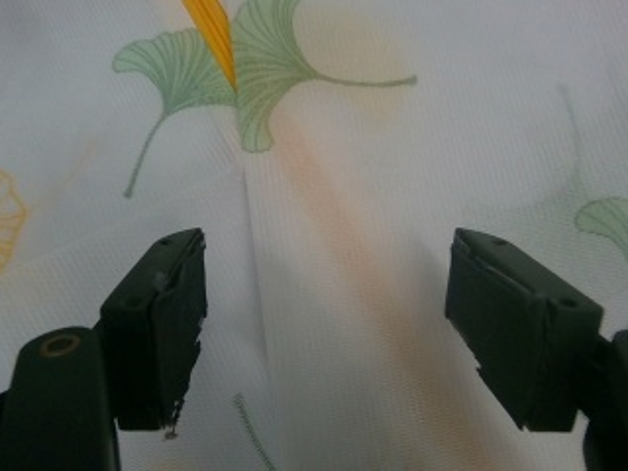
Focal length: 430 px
The image puts the yellow strip seen at (214, 30) at a depth of 138 millimeters.
The vector from pixel (6, 132) to the yellow strip seen at (214, 30) has a length of 73 millimeters.
Relative to the camera, pixel (140, 436) sits at a depth of 108 millimeters.
The range from the camera to pixel (203, 128) is 129 millimeters.
The distance from the camera to pixel (250, 197) comes out to 123 millimeters.
